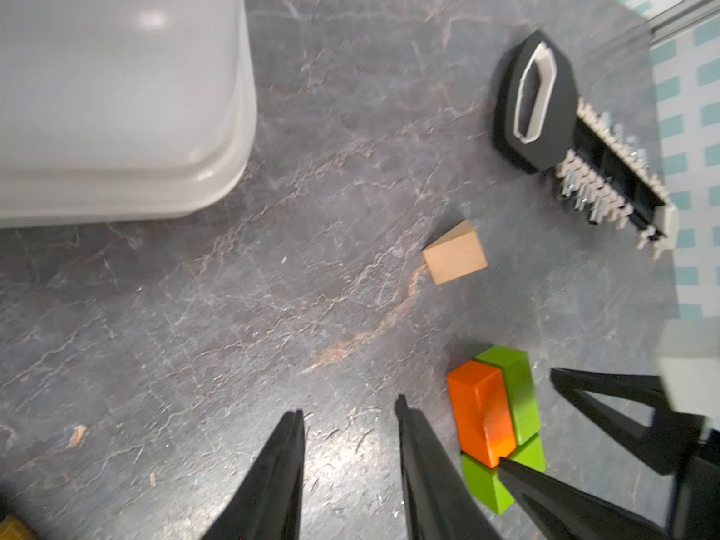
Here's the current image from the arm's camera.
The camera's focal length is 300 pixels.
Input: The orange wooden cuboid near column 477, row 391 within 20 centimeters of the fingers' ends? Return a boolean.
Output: true
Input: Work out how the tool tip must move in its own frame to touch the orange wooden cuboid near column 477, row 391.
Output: 9.4 centimeters right, 9.0 centimeters down, 9.4 centimeters forward
